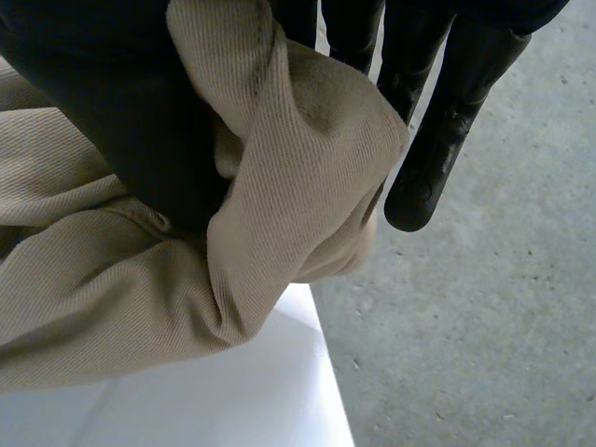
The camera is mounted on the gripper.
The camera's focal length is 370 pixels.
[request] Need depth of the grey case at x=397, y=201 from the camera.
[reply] The camera can't see the grey case from here.
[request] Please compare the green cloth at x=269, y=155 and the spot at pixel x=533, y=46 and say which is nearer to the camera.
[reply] There isn't a green cloth in this view.
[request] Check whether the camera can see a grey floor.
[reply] Yes.
